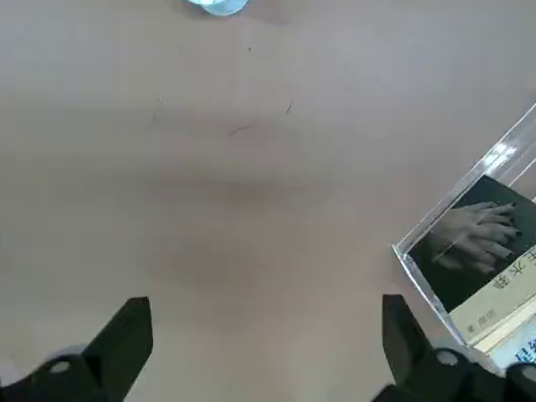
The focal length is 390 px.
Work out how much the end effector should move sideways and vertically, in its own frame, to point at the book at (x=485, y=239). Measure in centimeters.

Right by 24.8 cm and down by 8.1 cm

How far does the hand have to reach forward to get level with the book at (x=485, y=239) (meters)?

0.324 m

